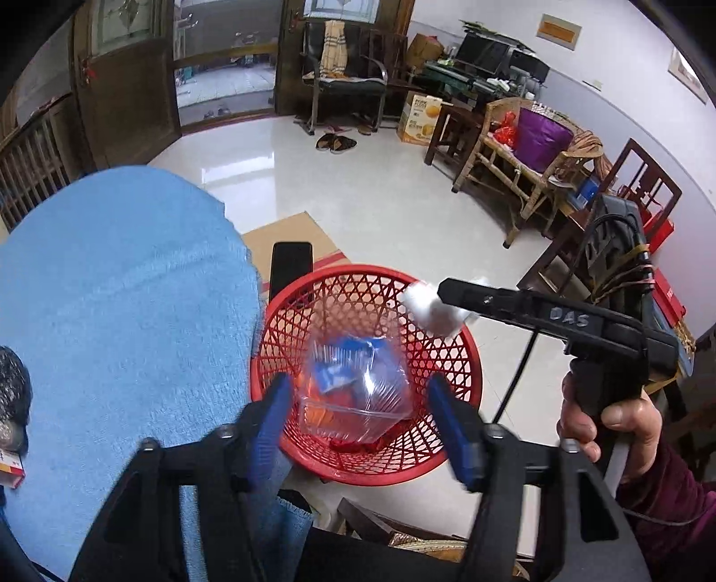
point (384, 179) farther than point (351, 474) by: 129.1 cm
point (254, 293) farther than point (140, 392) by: 8.0 cm
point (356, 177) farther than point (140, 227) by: 120.5 cm
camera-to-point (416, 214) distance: 132.9 cm
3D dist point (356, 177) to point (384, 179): 16.9 cm
